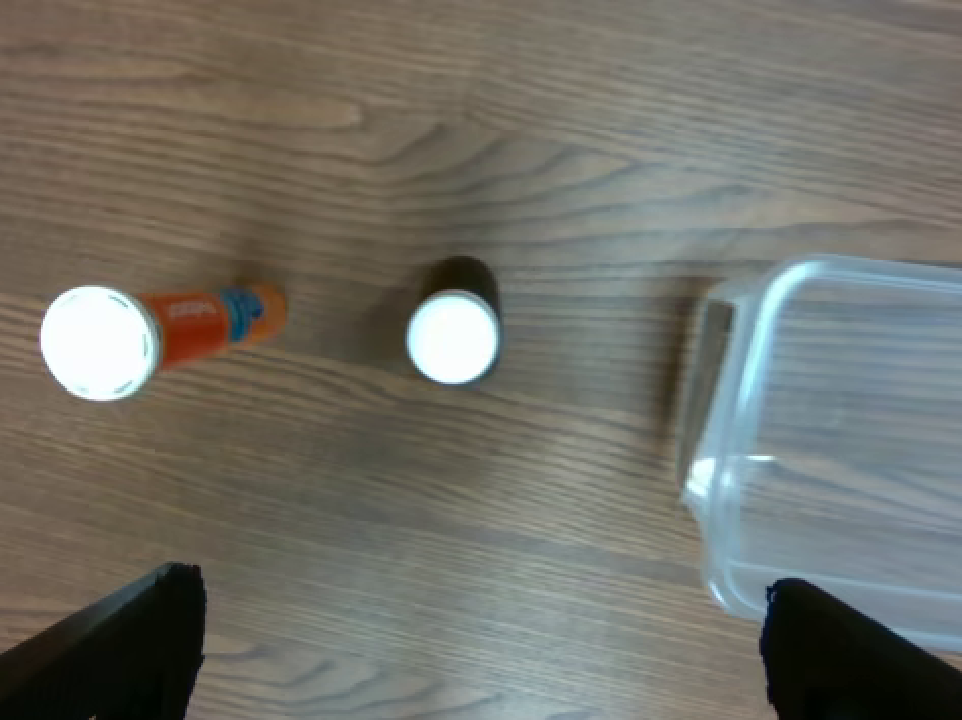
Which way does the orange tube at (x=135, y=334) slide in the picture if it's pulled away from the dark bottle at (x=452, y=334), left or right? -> Left.
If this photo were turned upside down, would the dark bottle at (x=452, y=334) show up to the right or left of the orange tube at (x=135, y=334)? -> Left.
